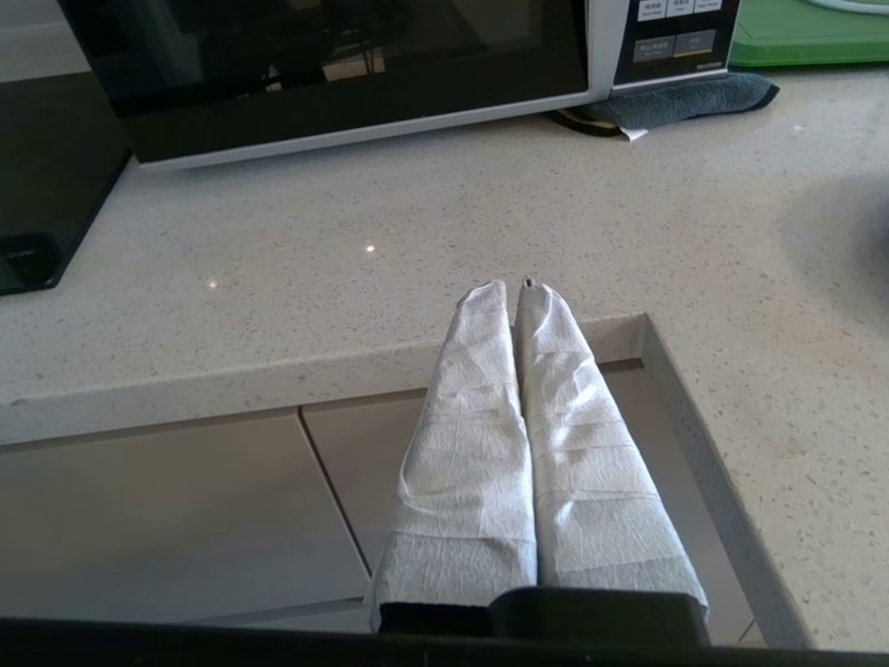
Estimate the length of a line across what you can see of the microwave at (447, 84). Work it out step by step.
Real size ≈ 41.9 cm
Edges: (101, 84), (657, 84)
Size in pixels = 657 − 101 = 556 px
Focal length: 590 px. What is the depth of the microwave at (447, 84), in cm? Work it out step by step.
Depth = focal length × real size ÷ size in pixels = 590 × 41.9 ÷ 556 = 44.5 cm
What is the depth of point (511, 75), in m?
0.452
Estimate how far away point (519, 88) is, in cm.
45.8
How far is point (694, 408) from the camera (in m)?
0.288
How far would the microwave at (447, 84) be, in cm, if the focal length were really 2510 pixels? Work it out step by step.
Depth = focal length × real size ÷ size in pixels = 2510 × 41.9 ÷ 556 = 189.2 cm
